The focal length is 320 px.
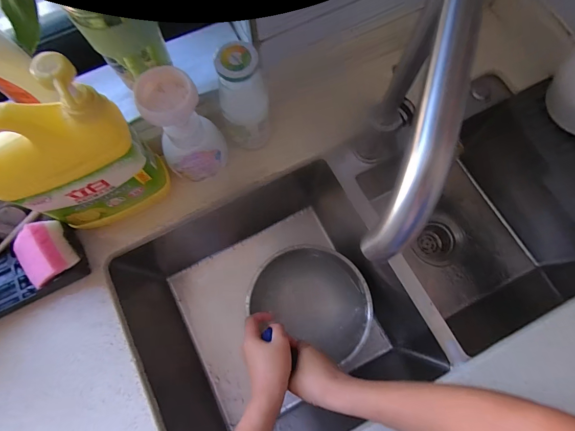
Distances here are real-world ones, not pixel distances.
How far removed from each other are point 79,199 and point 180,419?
40.4cm

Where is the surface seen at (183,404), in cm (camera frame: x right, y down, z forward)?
(-18.0, 32.5, 55.4)

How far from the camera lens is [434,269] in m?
0.652

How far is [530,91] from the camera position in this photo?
0.518 meters

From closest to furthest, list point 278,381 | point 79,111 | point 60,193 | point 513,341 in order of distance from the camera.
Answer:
point 79,111 < point 60,193 < point 278,381 < point 513,341

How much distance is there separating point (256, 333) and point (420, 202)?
34.5cm

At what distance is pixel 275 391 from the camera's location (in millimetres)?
387

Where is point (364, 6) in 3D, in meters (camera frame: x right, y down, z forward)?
(0.106, -0.289, 0.452)

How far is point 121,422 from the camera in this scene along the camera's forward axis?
40.2 cm

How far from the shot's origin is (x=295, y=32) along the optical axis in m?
0.472

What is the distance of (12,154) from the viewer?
29.2 cm

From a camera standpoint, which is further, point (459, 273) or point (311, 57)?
point (459, 273)

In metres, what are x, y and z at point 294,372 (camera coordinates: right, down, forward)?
(0.009, 0.206, 0.426)

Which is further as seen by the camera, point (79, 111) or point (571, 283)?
point (571, 283)

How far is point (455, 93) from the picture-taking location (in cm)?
17.3

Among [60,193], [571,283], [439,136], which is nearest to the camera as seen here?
[439,136]

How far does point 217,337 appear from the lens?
2.087ft

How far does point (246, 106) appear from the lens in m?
0.408

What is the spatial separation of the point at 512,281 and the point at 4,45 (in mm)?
850

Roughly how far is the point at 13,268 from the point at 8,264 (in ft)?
0.040

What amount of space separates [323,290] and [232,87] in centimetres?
38.6

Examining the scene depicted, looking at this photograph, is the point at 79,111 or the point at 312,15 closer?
the point at 79,111

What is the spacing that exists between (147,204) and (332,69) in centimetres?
34.3
